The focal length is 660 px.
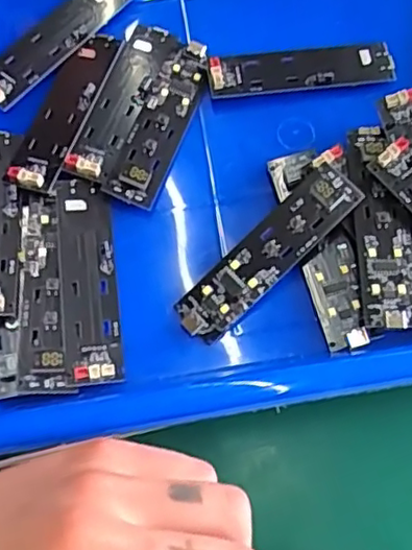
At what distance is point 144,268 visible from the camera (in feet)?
0.941

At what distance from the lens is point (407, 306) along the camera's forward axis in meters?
0.263

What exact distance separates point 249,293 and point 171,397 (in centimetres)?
5.7

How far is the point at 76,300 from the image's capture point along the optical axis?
0.276 metres

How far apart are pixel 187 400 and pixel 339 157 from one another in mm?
126

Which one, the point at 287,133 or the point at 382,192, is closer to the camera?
the point at 382,192

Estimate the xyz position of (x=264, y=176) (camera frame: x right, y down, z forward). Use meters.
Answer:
(0.027, -0.046, 0.303)

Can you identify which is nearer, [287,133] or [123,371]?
[123,371]

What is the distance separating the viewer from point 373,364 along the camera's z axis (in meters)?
0.247

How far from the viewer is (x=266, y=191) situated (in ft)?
0.987

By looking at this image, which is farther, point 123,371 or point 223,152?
point 223,152

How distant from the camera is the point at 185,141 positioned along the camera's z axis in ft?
1.011

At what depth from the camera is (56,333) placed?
270 millimetres

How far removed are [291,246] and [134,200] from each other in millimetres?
73

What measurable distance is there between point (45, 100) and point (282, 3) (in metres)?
0.156

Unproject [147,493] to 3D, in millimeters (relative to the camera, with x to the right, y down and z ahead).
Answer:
(-18, 67, 208)

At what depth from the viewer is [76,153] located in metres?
0.297

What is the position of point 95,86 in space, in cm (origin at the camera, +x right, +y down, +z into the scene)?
(-5.2, -8.9, 30.9)

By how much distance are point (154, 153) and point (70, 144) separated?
0.038 m

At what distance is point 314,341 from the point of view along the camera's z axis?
0.908 feet

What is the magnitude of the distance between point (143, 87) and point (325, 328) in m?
0.142
